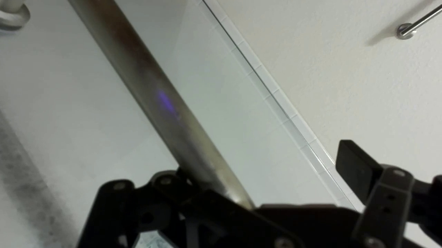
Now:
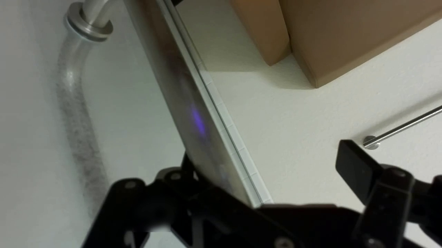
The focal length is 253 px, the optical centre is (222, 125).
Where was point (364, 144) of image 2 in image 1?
[399, 34]
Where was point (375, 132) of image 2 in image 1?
[411, 18]
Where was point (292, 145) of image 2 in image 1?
[316, 51]
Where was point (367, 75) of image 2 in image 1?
out of view
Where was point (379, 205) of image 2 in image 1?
on the gripper
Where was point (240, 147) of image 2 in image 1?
[256, 65]
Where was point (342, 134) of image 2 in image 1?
[372, 28]
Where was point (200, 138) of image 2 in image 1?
moved
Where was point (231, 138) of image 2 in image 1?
[244, 57]
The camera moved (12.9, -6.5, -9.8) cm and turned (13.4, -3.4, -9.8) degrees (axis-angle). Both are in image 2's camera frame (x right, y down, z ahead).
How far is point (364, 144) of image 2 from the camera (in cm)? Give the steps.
Same point in image 1: (399, 34)
Lens distortion: small
Without the rotation = (399, 34) rotated by (-13.4, 3.4, 9.8) degrees = (422, 126)
Shift in x = 422 - 364 = 58 px
Pixels from centre = 422 - 222 = 200 px
Depth = (focal length · move right - pixels from centre · move ahead) / shift = (253 · 12.9 - 200 · (-9.8)) / 58 = (3263.7 - (-1960)) / 58 = 5223.7 / 58 = 90.1 cm
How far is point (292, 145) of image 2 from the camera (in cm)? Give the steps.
Same point in image 1: (316, 51)
Lens distortion: small
Without the rotation = (316, 51) rotated by (-13.4, 3.4, 9.8) degrees = (336, 129)
Shift in x = 336 - 292 = 44 px
Pixels from centre = 336 - 222 = 114 px
Depth = (focal length · move right - pixels from centre · move ahead) / shift = (253 · 12.9 - 114 · (-9.8)) / 44 = (3263.7 - (-1117.2)) / 44 = 4380.9 / 44 = 99.6 cm
